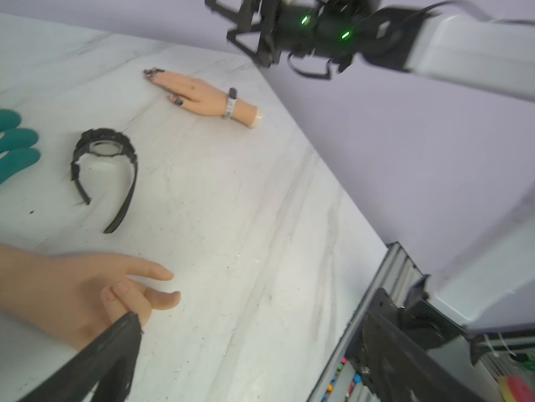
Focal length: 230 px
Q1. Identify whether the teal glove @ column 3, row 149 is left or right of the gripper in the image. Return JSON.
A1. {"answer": "left"}

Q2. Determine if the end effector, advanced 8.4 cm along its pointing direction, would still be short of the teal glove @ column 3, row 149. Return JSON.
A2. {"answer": true}

